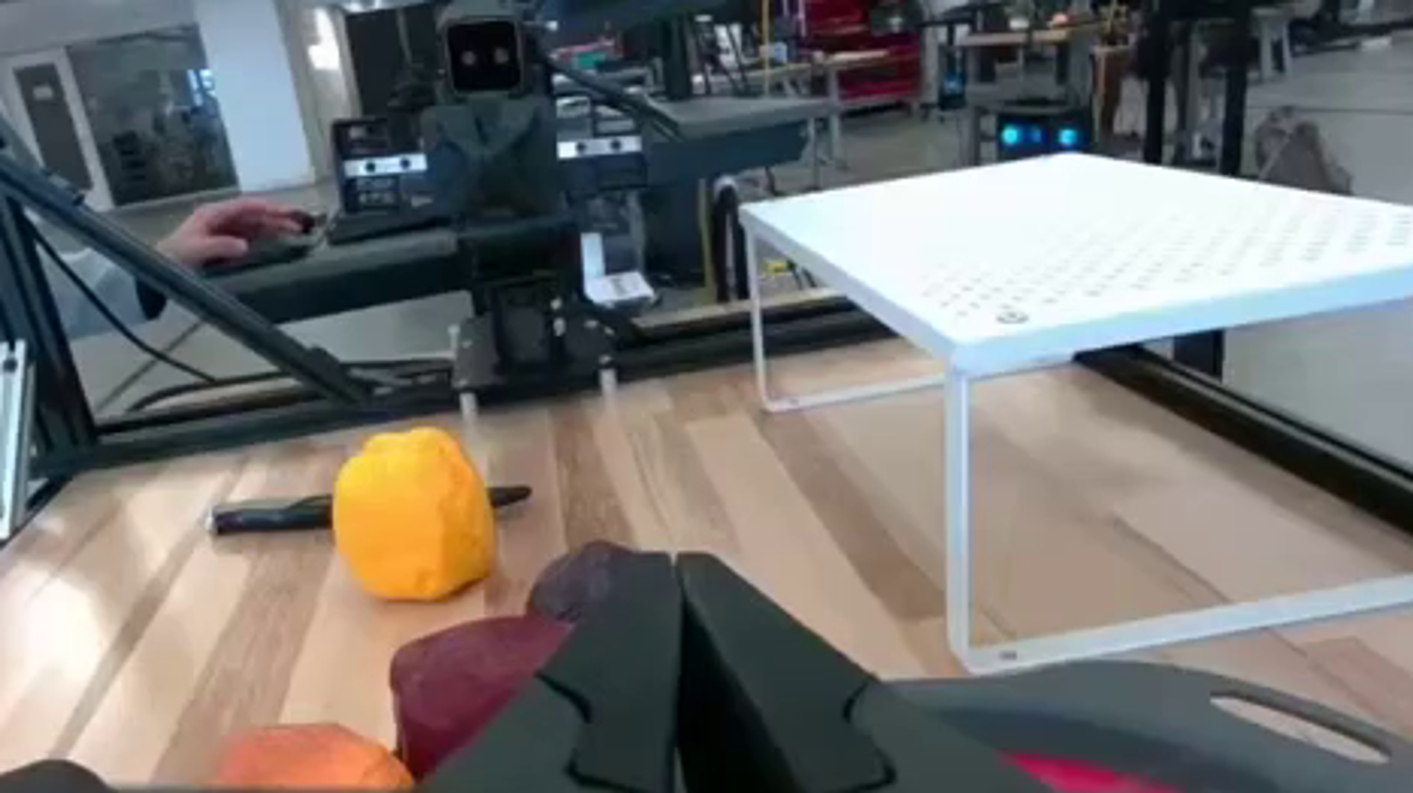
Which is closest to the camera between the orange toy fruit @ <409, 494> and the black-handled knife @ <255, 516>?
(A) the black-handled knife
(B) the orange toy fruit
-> B
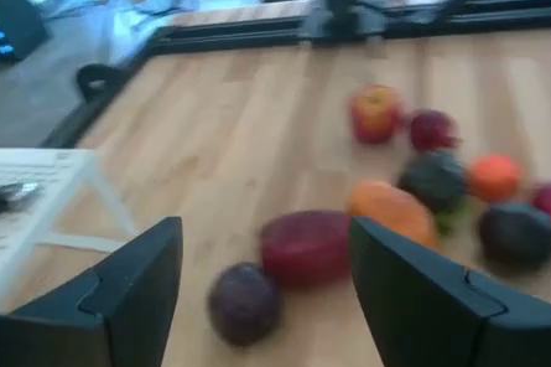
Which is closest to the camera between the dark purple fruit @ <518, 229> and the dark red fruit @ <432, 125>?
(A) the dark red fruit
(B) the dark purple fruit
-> B
